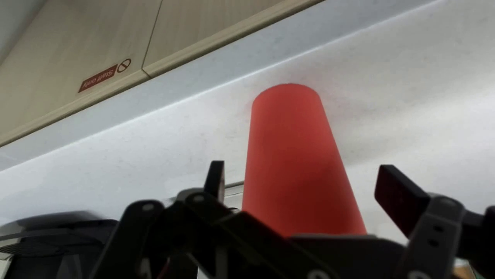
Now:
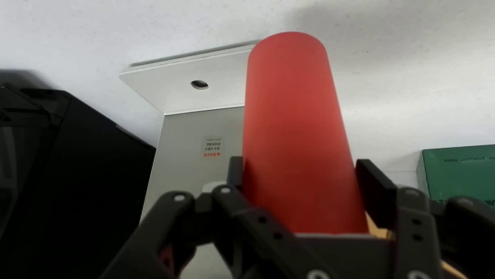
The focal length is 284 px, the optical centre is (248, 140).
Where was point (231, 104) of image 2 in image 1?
hidden
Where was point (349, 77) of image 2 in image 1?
[363, 184]
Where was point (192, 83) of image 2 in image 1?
hidden
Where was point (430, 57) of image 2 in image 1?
[434, 164]
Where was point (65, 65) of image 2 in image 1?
[115, 204]
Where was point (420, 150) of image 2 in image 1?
hidden
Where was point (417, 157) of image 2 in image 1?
hidden
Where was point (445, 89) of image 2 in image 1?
[457, 181]
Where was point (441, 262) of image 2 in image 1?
on the gripper
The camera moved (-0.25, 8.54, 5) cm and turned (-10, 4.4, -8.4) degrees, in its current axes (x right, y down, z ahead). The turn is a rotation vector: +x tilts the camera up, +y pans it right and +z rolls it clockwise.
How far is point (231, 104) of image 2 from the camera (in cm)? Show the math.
Match in image 1: hidden, so can't triangulate
Depth by eye: about 37.8 cm
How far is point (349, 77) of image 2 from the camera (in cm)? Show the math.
Match in image 1: (363, 184)
Lens distortion: small
Corrected for the turn = (363, 184) rotated by (10, -4.4, 8.4) degrees = (333, 148)
Parallax in y = 148 - 77 = 71 px
Pixels from centre = 148 - 140 = 8 px
Depth = (focal length * move down - pixels from centre * move ahead) / parallax = (284 * 8.54 - 8 * 5) / 71 = (2425.36 - 40) / 71 = 2385.36 / 71 = 33.6 cm
